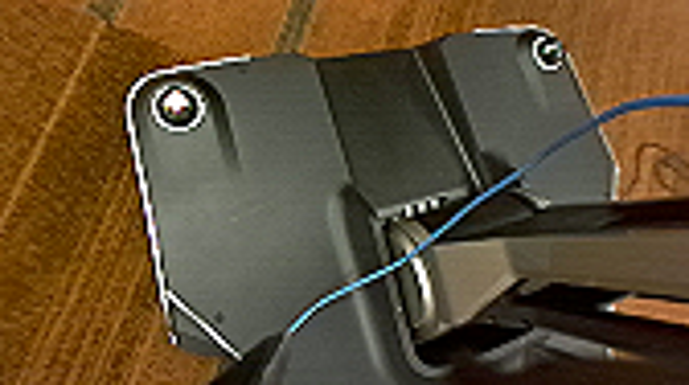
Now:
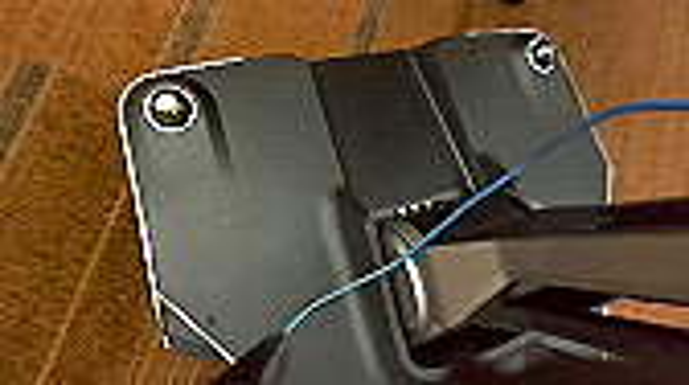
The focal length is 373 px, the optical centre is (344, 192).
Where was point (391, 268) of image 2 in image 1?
[396, 261]
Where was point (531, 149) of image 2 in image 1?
[535, 144]
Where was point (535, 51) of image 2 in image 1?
[541, 48]
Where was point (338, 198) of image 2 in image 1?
[343, 192]
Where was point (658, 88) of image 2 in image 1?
[662, 83]
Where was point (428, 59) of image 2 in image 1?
[433, 54]
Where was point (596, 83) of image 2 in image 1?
[600, 79]
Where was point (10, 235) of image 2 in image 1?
[16, 227]
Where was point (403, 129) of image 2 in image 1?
[408, 123]
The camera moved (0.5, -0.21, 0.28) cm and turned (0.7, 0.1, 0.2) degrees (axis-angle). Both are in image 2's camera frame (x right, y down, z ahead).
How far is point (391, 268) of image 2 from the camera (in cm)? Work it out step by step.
Same point in image 1: (396, 261)
Lens distortion: small
Without the rotation = (396, 261) rotated by (-0.7, -0.1, -0.2) degrees = (396, 266)
Parallax in x = 396 - 391 = 5 px, too small to triangulate
Depth by eye ~ 37.7 cm
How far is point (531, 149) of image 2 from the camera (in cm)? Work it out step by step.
Same point in image 1: (535, 144)
Lens distortion: small
Without the rotation = (535, 144) rotated by (-0.7, -0.1, -0.2) degrees = (534, 148)
Parallax in x = 534 - 531 = 3 px, too small to triangulate
Depth by eye ~ 52.9 cm
